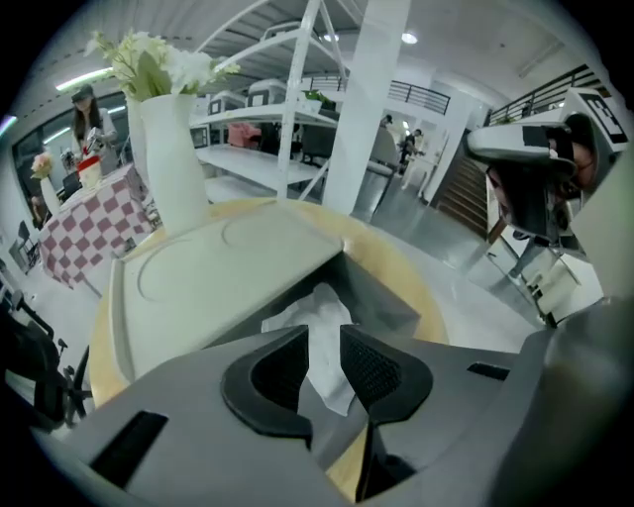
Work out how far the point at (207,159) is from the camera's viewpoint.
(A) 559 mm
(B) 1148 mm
B
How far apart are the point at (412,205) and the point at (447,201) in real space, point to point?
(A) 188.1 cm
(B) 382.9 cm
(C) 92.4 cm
C
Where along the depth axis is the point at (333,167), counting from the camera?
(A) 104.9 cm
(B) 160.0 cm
A
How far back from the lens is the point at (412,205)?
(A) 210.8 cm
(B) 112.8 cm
A
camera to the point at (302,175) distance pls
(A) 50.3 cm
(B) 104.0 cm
B
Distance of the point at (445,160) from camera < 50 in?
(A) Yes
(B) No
B
